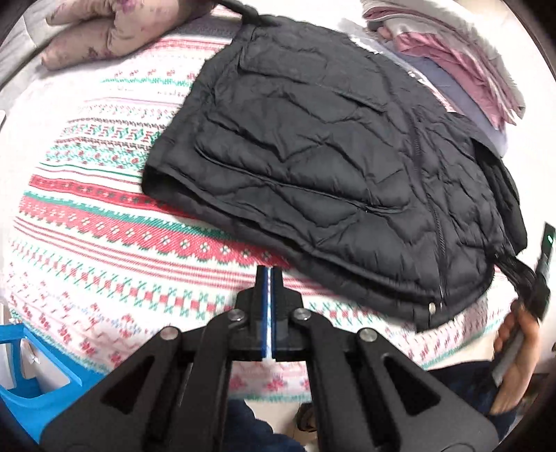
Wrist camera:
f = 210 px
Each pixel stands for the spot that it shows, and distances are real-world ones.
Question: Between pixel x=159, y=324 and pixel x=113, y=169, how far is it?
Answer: 13.7 centimeters

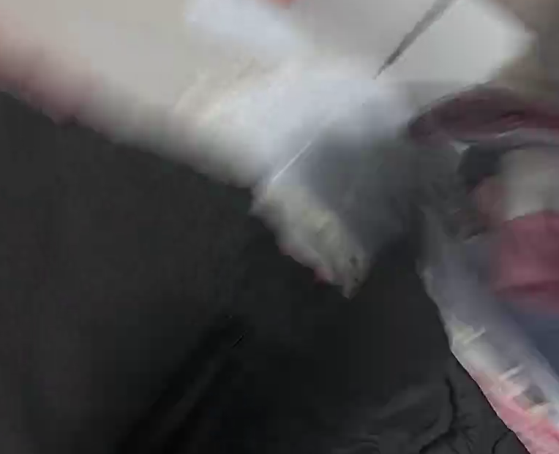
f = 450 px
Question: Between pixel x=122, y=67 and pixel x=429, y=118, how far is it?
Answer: 28.7 centimeters

